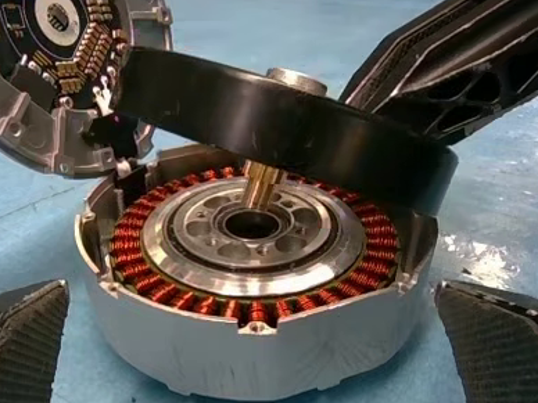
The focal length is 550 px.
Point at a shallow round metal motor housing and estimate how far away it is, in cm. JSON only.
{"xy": [232, 353], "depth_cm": 11.4}
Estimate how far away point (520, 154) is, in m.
0.24
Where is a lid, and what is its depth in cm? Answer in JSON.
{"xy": [27, 11], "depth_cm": 14.7}
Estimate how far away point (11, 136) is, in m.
0.14
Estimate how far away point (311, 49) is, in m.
0.40
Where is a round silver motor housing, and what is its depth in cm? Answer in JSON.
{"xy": [201, 355], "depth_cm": 11.7}
